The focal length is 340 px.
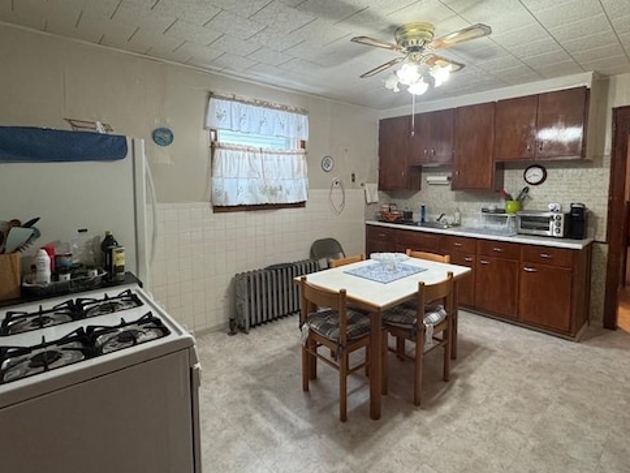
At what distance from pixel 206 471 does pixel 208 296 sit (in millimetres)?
1685

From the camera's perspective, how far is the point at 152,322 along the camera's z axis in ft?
4.44

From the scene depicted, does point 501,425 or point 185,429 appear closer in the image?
point 185,429

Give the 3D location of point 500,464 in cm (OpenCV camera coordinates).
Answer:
(95, 115, 180)

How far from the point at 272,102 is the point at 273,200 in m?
1.02

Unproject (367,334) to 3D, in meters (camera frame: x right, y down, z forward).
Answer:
(0.34, 0.61, 2.23)

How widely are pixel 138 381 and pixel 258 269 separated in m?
2.51

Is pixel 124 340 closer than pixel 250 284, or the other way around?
pixel 124 340

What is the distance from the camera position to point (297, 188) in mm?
3792

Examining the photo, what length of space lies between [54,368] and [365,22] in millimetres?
2250

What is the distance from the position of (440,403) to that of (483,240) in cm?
182

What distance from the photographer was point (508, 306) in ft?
11.2

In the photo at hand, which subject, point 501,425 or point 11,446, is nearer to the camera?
point 11,446

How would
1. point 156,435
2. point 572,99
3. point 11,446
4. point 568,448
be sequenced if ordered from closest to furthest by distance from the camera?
point 11,446, point 156,435, point 568,448, point 572,99

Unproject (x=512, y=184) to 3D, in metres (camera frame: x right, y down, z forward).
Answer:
(2.25, -0.60, 3.76)

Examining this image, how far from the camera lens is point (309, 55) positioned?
2642 millimetres

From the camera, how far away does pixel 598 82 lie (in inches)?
119

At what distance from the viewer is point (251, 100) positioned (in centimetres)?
335

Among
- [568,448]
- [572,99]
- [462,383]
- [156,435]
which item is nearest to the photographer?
[156,435]

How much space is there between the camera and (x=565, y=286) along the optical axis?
9.92 feet

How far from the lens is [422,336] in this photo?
2.23 metres

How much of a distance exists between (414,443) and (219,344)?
6.08 ft

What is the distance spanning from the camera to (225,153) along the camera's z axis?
3.25 m
